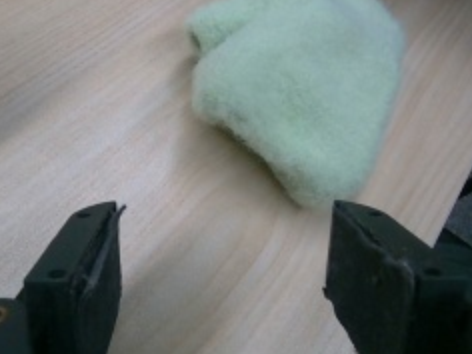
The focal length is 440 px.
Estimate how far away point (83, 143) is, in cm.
14.4
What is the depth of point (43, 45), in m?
0.16
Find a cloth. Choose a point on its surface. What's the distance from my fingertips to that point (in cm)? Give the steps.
Where the fingertips would meet: pixel (229, 231), depth ~ 11.4 cm
Cloth: pixel (299, 41), depth ~ 14.6 cm
Ahead = object depth - fingertip depth = 14.6 - 11.4 = 3.2 cm
Right of the fingertips ~ 2.6 cm
Down from the fingertips ~ -6.2 cm
Total distance = sqrt(ahead**2 + right**2 + down**2) = sqrt(3.2**2 + 2.6**2 + (-6.2)**2) = 7.4 cm
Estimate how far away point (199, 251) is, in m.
0.14
